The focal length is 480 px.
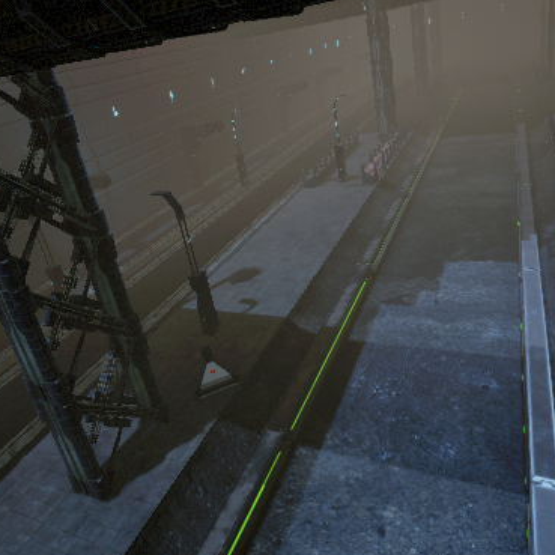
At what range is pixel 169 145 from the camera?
112 feet

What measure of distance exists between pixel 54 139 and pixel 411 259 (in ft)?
56.2

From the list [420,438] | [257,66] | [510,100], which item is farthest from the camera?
[510,100]

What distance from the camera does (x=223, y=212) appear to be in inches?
1210

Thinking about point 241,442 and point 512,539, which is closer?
point 512,539

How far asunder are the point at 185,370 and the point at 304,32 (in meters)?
50.9

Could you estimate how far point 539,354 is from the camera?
14948 millimetres

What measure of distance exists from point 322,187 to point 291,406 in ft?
64.9

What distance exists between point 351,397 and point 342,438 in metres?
1.65

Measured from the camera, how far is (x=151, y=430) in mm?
14463

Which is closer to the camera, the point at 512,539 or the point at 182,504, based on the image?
the point at 512,539

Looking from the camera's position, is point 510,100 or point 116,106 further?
point 510,100

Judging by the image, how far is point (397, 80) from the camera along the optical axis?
7217 centimetres

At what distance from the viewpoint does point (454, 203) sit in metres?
28.1

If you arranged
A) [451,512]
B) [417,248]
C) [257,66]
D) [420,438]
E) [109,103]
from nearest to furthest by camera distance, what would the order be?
1. [451,512]
2. [420,438]
3. [417,248]
4. [109,103]
5. [257,66]

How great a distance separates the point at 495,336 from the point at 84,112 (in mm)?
24448

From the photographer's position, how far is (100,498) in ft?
41.0

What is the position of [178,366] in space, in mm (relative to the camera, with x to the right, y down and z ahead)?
(-3466, 2961, 16998)

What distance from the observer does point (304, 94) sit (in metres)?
56.0

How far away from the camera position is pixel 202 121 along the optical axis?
37.6 m

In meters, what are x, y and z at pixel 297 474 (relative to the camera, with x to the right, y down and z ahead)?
(0.50, 5.21, 13.63)

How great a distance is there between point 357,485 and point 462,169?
26.4 meters

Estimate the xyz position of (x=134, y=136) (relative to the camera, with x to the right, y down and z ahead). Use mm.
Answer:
(-9479, -9459, 30763)
